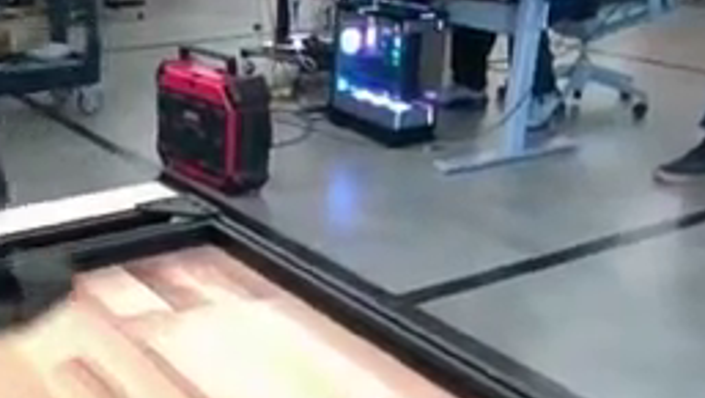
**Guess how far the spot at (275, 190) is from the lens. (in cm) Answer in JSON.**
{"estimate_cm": 317.8}

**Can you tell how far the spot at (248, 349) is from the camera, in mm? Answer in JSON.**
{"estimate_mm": 640}

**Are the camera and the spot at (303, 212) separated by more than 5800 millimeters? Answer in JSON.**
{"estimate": false}

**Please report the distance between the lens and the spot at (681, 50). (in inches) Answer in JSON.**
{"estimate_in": 204.1}

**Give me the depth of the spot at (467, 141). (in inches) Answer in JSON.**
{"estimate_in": 148.2}

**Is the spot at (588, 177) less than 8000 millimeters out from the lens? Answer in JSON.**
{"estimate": true}

